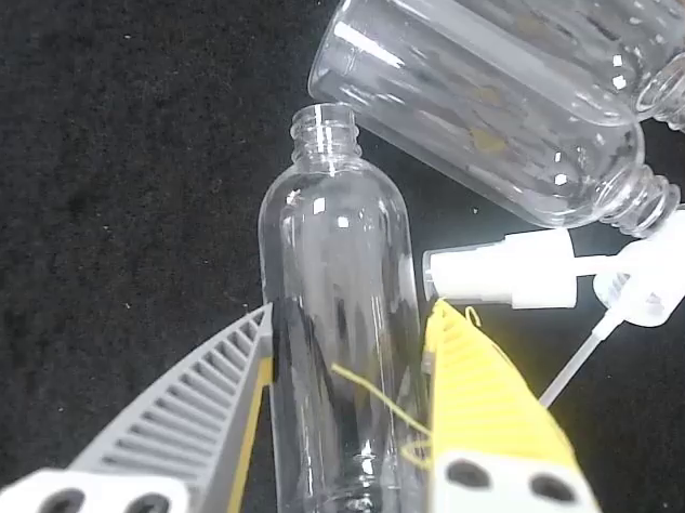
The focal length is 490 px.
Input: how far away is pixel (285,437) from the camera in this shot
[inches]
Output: 5.0 in
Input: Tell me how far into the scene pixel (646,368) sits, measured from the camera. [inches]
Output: 6.6 in
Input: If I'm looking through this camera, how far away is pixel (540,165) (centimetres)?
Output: 14.6 cm
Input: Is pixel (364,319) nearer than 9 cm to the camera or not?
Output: no
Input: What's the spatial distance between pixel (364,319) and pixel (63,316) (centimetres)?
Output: 9.5 cm
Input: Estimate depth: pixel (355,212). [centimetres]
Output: 12.6 cm
